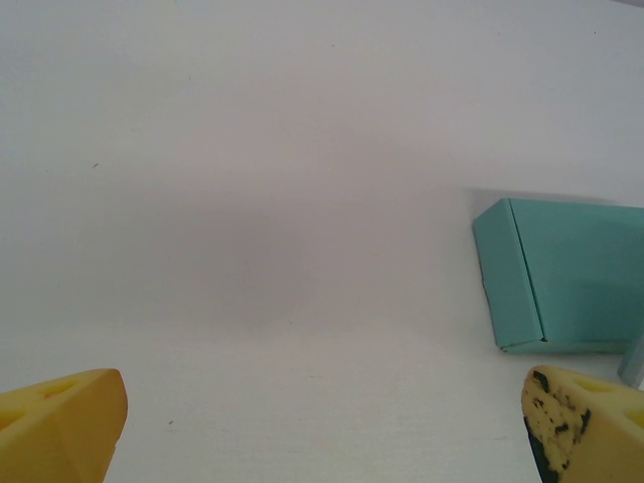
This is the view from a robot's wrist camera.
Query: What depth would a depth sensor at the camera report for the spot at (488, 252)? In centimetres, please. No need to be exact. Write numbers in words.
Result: Twenty-nine centimetres
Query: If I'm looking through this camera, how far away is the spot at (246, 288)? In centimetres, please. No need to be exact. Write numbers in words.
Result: Twenty-six centimetres
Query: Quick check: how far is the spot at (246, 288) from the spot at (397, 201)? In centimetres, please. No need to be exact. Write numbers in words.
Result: Fourteen centimetres
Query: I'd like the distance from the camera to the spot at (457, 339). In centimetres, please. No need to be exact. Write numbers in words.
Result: Twenty-eight centimetres
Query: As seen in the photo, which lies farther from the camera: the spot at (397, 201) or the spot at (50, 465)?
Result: The spot at (397, 201)
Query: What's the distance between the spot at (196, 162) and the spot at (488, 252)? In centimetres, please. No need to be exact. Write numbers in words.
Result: Twenty-three centimetres
